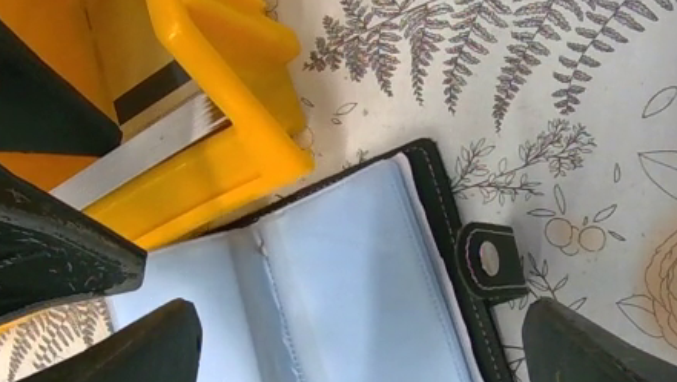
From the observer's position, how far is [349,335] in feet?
0.78

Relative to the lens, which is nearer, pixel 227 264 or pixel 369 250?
pixel 369 250

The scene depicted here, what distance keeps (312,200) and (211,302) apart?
2.26 inches

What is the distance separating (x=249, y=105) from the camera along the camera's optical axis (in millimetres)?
207

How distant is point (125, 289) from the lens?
20.7 cm

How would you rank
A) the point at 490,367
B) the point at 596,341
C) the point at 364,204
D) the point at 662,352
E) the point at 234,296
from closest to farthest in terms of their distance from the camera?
the point at 596,341 → the point at 662,352 → the point at 490,367 → the point at 364,204 → the point at 234,296

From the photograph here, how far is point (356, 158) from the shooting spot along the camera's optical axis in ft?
0.82

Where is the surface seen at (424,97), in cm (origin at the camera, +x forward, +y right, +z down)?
(23.8, 3.1, -3.3)

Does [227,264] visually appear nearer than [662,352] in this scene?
No

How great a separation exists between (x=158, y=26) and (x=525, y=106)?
0.386 feet

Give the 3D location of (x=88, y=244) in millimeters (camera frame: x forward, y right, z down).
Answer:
(187, -70, 15)

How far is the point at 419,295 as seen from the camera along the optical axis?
0.22 metres

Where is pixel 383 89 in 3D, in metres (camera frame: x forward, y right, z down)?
(0.247, 0.017, -0.037)

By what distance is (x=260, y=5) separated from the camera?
0.25 meters

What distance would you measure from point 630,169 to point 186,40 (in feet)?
0.46

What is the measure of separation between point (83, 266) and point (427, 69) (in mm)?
132

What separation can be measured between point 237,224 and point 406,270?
7.7 cm

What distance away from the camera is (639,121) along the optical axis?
7.92 inches

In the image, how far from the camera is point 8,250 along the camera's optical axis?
7.01 inches

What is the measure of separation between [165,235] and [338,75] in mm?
88

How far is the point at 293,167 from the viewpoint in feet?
0.70

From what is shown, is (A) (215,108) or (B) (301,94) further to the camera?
(B) (301,94)

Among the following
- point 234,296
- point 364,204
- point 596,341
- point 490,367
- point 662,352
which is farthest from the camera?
point 234,296
